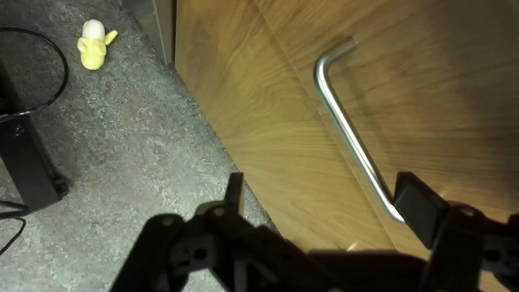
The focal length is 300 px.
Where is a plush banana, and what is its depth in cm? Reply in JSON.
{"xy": [93, 49], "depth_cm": 71.9}
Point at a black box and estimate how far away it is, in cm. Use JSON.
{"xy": [31, 162], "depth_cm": 65.3}
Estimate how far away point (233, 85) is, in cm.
40.2
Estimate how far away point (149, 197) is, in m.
0.78
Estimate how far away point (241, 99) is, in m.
0.41
